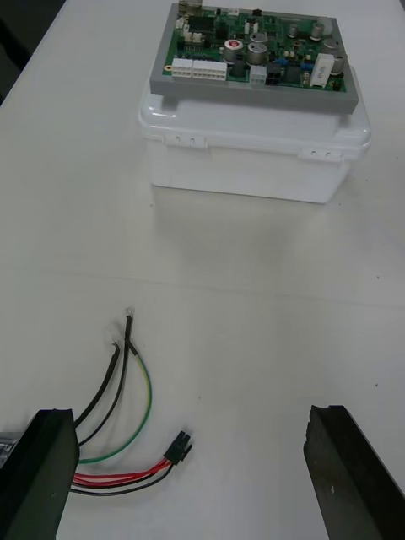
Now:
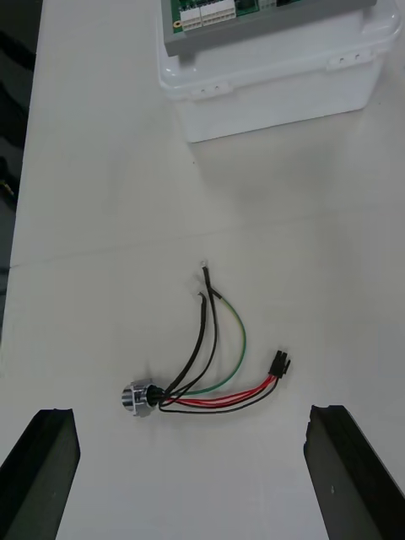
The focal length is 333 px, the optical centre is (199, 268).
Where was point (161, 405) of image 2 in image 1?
hidden
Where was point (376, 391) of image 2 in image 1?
[277, 504]
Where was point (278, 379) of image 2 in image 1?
[172, 465]
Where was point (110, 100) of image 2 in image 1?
[89, 122]
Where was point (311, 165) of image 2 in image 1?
[266, 242]
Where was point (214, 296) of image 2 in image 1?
[130, 351]
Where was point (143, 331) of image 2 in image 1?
[35, 370]
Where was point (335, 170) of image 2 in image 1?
[287, 253]
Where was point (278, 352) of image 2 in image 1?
[181, 433]
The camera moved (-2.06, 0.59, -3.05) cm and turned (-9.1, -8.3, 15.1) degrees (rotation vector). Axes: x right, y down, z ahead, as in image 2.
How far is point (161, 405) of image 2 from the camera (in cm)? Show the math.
In image 1: hidden, so can't triangulate
Estimated depth ≈ 32.7 cm
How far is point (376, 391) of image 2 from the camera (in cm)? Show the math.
In image 1: (277, 504)
Lens distortion: too large to triangulate
Estimated depth ≈ 31.0 cm
